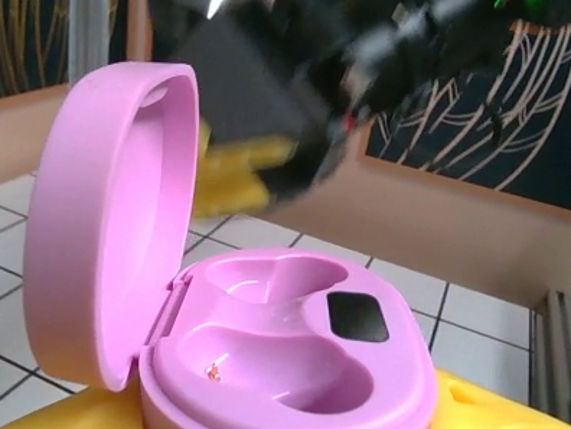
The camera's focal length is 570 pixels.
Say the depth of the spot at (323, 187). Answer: 82.2 cm
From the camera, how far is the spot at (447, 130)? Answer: 73.4 cm
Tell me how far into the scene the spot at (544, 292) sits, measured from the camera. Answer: 76.2 cm
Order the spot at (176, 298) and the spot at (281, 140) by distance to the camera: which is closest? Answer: the spot at (176, 298)
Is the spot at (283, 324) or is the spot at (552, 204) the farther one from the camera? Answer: the spot at (552, 204)
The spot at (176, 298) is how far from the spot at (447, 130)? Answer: 69.2 cm
